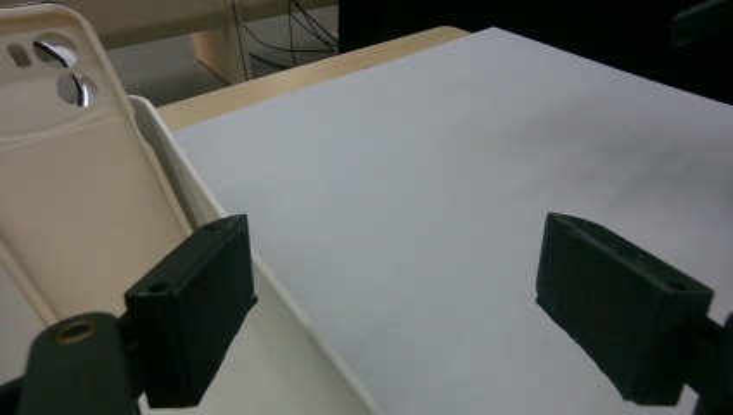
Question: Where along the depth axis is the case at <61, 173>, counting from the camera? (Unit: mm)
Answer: 205 millimetres

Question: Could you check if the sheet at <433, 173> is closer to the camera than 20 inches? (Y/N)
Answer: Y

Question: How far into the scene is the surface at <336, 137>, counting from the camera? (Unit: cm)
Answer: 37.3 centimetres

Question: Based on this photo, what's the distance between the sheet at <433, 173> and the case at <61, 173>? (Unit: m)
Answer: 0.263 metres

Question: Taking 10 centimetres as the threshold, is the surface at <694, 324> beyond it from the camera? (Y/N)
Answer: N

